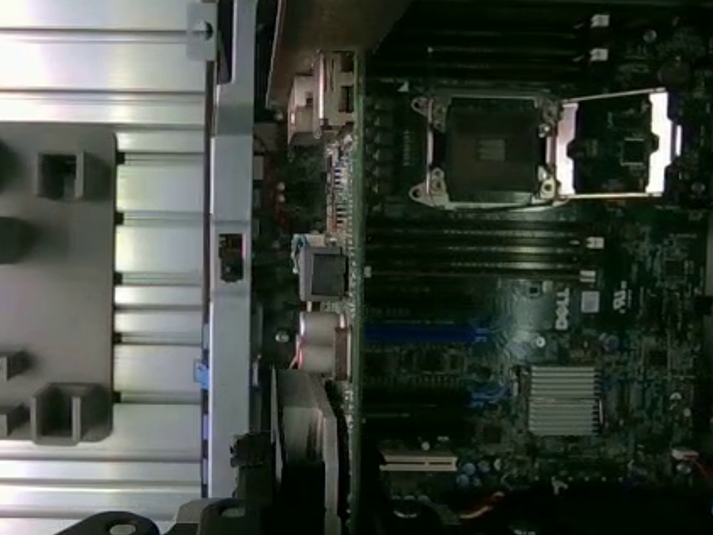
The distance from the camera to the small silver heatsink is 423 millimetres.
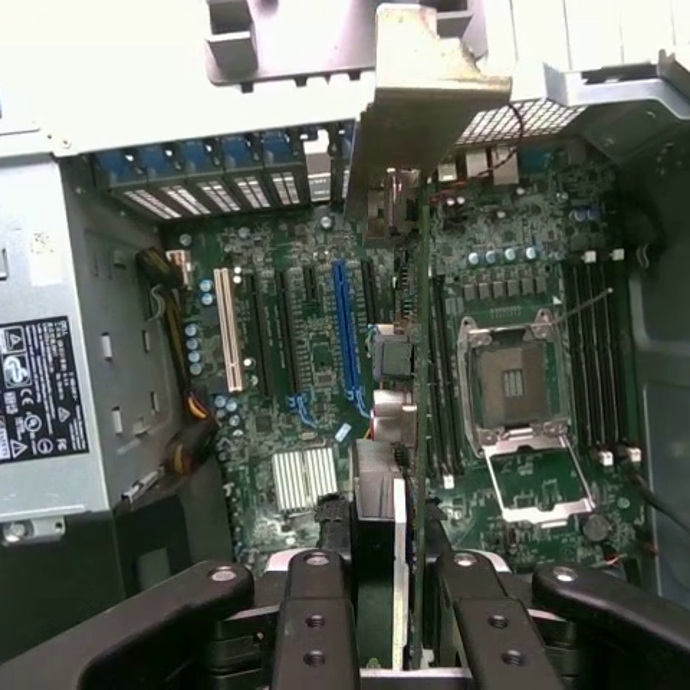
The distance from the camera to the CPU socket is 409 millimetres.
